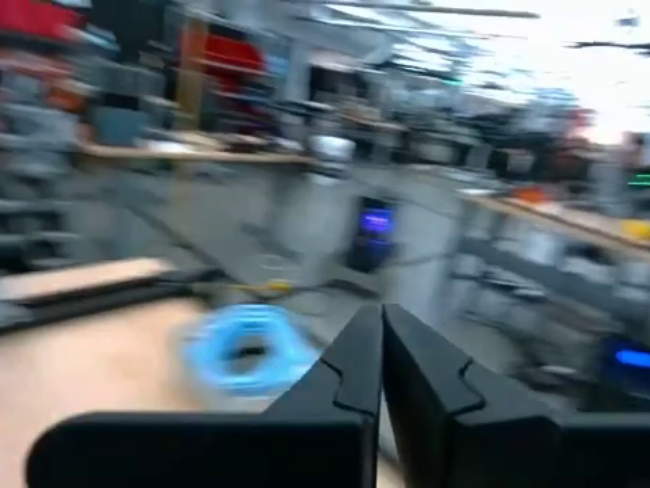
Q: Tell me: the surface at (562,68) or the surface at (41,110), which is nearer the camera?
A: surface at (41,110)
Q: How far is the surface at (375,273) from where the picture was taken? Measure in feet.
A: 10.8
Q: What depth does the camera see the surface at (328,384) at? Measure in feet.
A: 0.2
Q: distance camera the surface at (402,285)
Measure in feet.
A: 10.7
